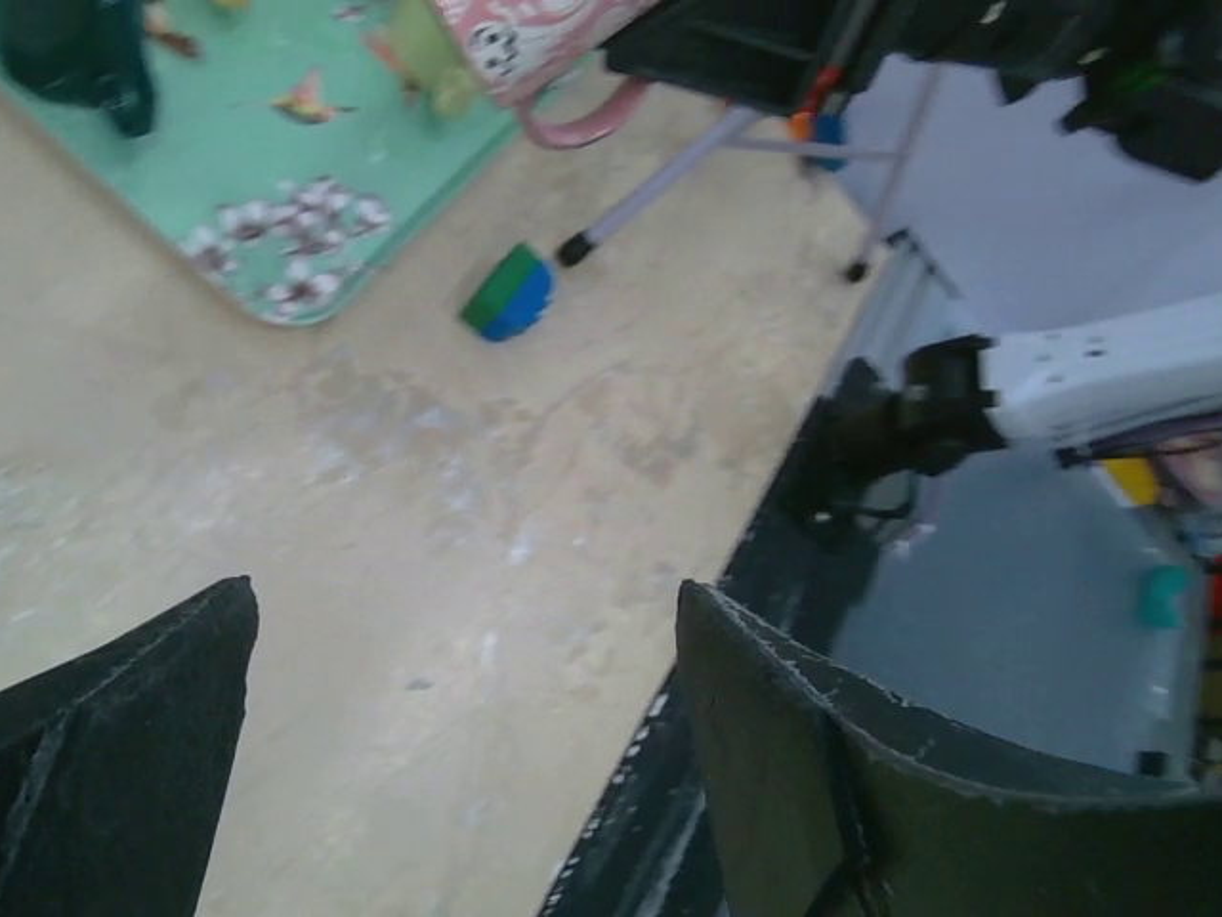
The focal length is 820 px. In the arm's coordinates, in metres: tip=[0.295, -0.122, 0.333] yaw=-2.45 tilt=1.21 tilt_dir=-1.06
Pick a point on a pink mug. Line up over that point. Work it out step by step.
Pink mug: at (522, 39)
Where the gripper would land: (217, 692)
Error right in the image ≈ 0.040 m
Error up in the image ≈ 0.197 m
Image right, in the arm's axes = (cos(yaw), sin(yaw)) = (cos(-2.45), sin(-2.45)) = (-0.770, -0.638)
Image up, in the arm's axes = (-sin(yaw), cos(yaw)) = (0.638, -0.770)
Move = error right · image right + error up · image up = 0.040 · (-0.770, -0.638) + 0.197 · (0.638, -0.770) = (0.095, -0.177) m
Target = tip + move = (0.295, -0.122) + (0.095, -0.177) = (0.390, -0.299) m
Distance to move = √(0.095² + (-0.177)²) = 0.201 m
Lined up before moving (within 0.02 m)? 0.201 ≥ 0.02, so no
